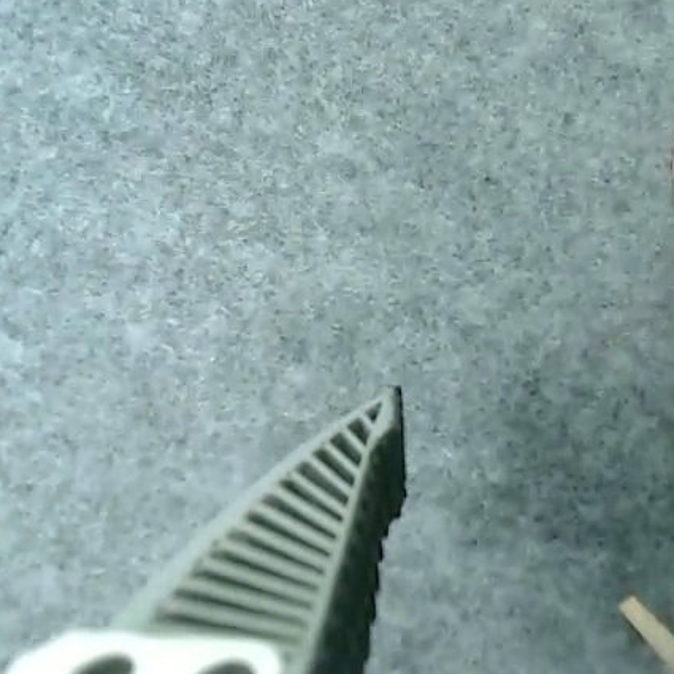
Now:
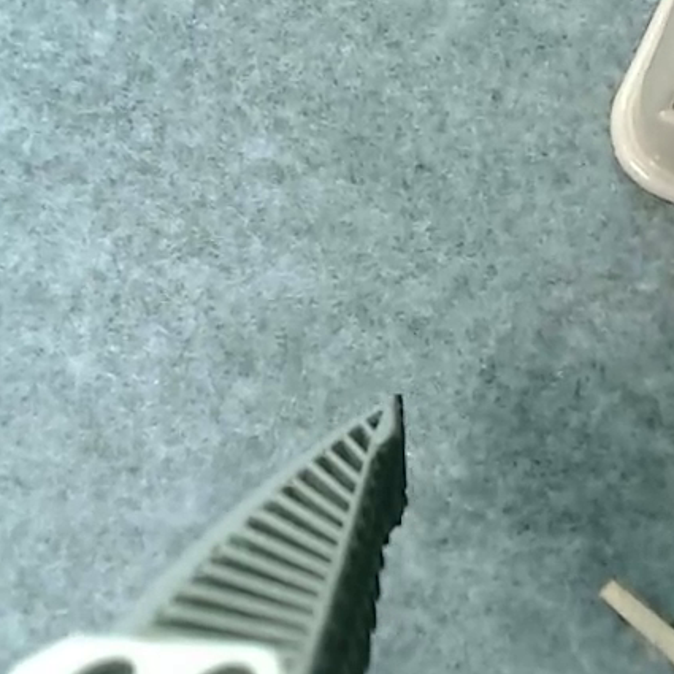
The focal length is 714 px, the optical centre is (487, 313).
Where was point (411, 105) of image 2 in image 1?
[484, 119]
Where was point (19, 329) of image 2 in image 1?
[82, 292]
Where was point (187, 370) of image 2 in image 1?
[243, 350]
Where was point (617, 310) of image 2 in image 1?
[662, 338]
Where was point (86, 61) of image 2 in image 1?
[173, 38]
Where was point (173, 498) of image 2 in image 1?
[219, 473]
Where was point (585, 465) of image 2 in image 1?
[617, 484]
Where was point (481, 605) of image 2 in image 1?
[504, 606]
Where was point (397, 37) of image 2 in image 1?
[477, 51]
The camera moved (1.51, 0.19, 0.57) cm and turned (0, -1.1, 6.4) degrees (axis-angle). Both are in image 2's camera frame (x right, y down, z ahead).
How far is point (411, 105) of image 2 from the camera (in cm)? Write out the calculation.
In image 1: (484, 119)
Lens distortion: small
Corrected for the turn = (484, 119) rotated by (0, 1.1, -6.4) degrees = (476, 120)
Shift in x = 476 - 411 = 65 px
Pixels from centre = 476 - 487 = -11 px
Depth = (focal length * move right - pixels from centre * move ahead) / shift = (714 * 1.51 - (-11) * 0.57) / 65 = (1078.14 - (-6.27)) / 65 = 1084.41 / 65 = 16.7 cm
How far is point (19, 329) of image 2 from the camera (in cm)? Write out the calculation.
In image 1: (82, 292)
Lens distortion: small
Corrected for the turn = (82, 292) rotated by (0, 1.1, -6.4) degrees = (100, 336)
Shift in x = 100 - 19 = 81 px
Pixels from centre = 100 - 487 = -387 px
Depth = (focal length * move right - pixels from centre * move ahead) / shift = (714 * 1.51 - (-387) * 0.57) / 81 = (1078.14 - (-220.59)) / 81 = 1298.73 / 81 = 16.0 cm
